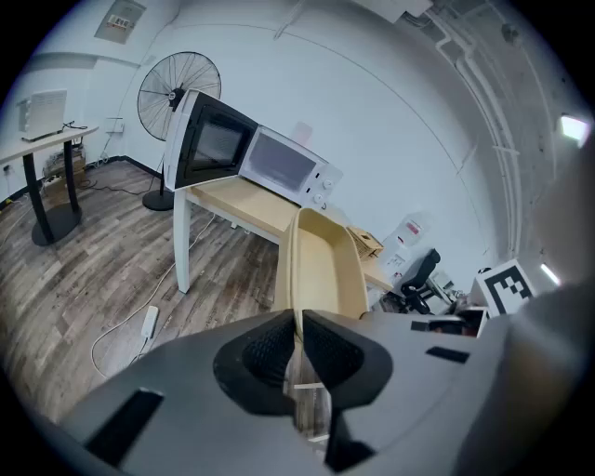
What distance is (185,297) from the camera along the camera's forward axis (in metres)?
0.74

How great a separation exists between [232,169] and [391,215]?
5.819 feet

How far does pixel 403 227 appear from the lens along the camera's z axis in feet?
5.28

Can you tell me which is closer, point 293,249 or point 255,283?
point 293,249

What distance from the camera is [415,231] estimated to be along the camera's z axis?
1.46 m

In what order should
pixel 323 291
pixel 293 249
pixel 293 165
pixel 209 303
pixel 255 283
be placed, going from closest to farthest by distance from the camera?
1. pixel 293 249
2. pixel 323 291
3. pixel 293 165
4. pixel 209 303
5. pixel 255 283

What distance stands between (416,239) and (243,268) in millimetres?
2010

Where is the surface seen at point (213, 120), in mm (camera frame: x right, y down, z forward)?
(-233, -328, 284)

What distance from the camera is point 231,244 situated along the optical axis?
134.1cm

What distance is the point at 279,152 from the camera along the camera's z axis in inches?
23.15

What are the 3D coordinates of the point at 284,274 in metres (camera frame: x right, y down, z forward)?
(-0.013, 0.036, 0.136)

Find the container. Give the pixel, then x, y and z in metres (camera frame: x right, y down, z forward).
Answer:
(325, 265), at (0.043, 0.041, 0.209)

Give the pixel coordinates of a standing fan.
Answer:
[178,93]

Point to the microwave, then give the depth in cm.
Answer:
(279,165), 62.4 cm

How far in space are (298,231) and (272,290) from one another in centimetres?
111.4

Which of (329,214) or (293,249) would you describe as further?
(329,214)

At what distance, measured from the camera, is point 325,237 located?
0.23 m

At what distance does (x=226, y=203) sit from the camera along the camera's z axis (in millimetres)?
416

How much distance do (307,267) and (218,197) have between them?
39.7 centimetres

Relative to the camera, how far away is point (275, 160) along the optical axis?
23.93 inches
